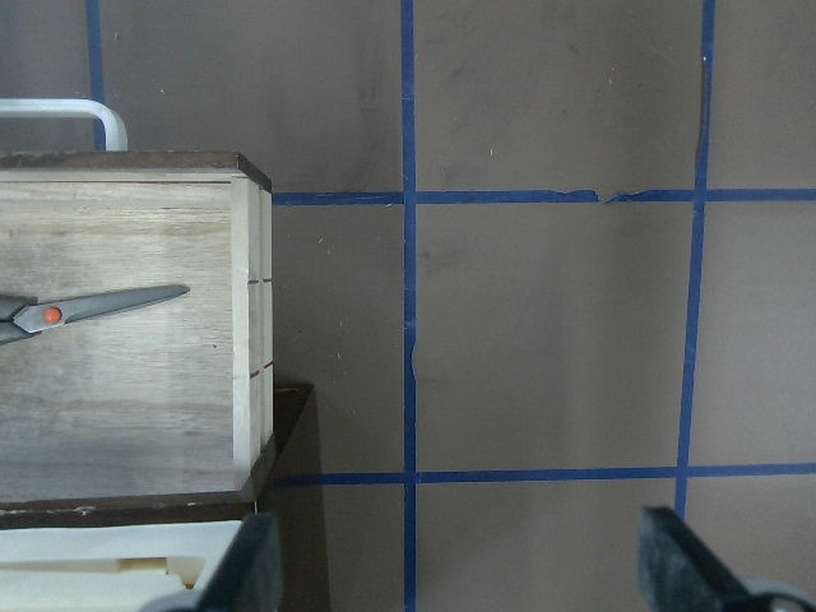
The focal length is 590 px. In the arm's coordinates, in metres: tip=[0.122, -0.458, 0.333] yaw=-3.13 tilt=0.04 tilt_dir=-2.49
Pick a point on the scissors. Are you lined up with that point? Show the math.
Scissors: at (27, 318)
Spot straight below the gripper: (416, 345)
Offset right in the image ≈ -0.242 m
Offset up in the image ≈ 0.040 m
Image right, in the arm's axes = (cos(yaw), sin(yaw)) = (cos(-3.13), sin(-3.13)) = (-1.000, -0.012)
Image up, in the arm's axes = (-sin(yaw), cos(yaw)) = (0.012, -1.000)
Move = offset right × image right + offset up × image up = -0.242 × (-1.000, -0.012) + 0.040 × (0.012, -1.000) = (0.242, -0.037) m
Goal = tip + move = (0.122, -0.458) + (0.242, -0.037) = (0.364, -0.495) m
Length of the move = √(0.242² + (-0.037)²) = 0.245 m
Lined up (within 0.02 m)? 0.245 ≥ 0.02, so no
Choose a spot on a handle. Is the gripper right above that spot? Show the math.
Handle: at (13, 107)
Spot straight below the gripper: (416, 345)
Offset right in the image ≈ -0.224 m
Offset up in the image ≈ 0.160 m
Image right, in the arm's axes = (cos(yaw), sin(yaw)) = (cos(-3.13), sin(-3.13)) = (-1.000, -0.012)
Image up, in the arm's axes = (-sin(yaw), cos(yaw)) = (0.012, -1.000)
Move = offset right × image right + offset up × image up = -0.224 × (-1.000, -0.012) + 0.160 × (0.012, -1.000) = (0.226, -0.157) m
Goal = tip + move = (0.122, -0.458) + (0.226, -0.157) = (0.348, -0.615) m
Length of the move = √(0.226² + (-0.157)²) = 0.275 m
Lined up (within 0.02 m)? 0.275 ≥ 0.02, so no
